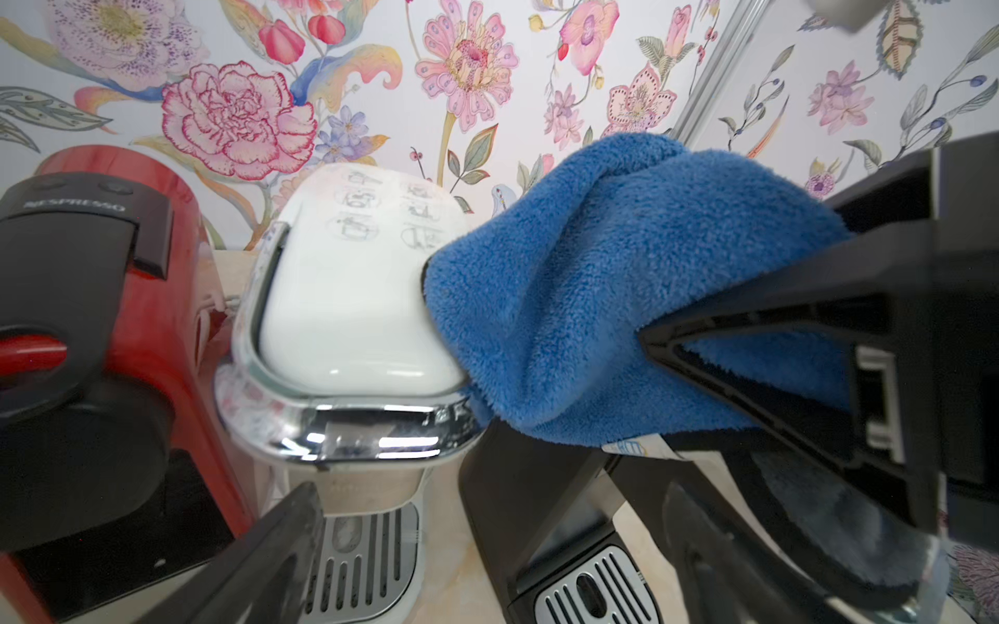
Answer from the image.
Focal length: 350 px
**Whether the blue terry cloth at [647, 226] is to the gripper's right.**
yes

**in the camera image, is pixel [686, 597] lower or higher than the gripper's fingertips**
lower

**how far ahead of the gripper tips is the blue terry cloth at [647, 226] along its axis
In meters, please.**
0.04 meters

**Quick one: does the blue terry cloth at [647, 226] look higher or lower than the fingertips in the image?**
higher

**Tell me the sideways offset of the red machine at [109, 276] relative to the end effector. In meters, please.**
0.16 meters left

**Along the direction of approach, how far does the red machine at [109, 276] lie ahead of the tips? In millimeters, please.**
74 millimeters

